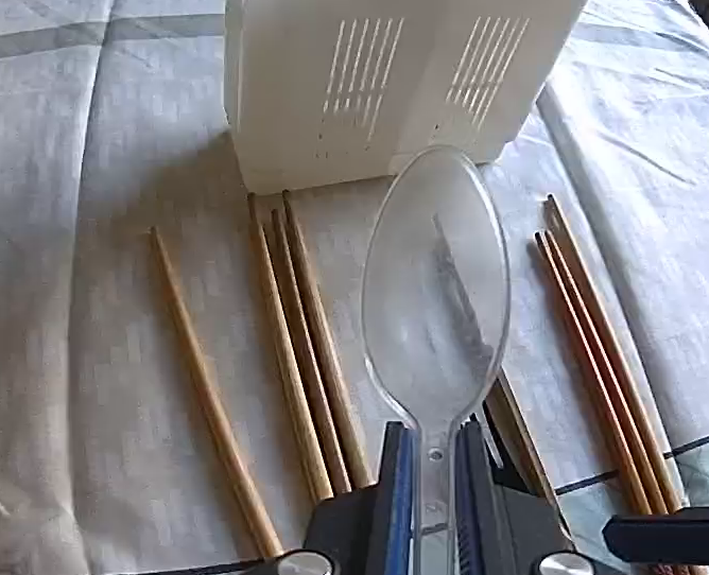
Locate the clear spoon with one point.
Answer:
[436,291]

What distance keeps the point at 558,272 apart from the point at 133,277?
7.27 inches

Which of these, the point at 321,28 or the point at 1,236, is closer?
the point at 321,28

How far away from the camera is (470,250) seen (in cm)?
13.9

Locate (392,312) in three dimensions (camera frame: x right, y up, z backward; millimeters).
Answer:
(8, -5, -138)

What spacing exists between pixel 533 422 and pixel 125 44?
28.2 cm

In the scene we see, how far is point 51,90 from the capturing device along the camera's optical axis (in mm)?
302

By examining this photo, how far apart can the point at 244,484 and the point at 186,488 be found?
21 millimetres

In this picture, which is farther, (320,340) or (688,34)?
(688,34)

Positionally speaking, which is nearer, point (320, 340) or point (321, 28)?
point (321, 28)

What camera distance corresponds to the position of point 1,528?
0.19 m

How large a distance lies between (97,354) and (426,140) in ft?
0.54

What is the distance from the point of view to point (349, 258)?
275 mm

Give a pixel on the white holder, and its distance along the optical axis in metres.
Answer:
(394, 15), 0.213 metres

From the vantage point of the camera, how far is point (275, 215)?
275 millimetres

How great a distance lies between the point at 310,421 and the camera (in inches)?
9.07

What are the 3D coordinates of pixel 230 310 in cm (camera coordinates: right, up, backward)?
(-4.9, -0.9, -25.4)

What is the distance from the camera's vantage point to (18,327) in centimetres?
23.4

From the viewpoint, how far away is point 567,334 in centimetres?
27.2
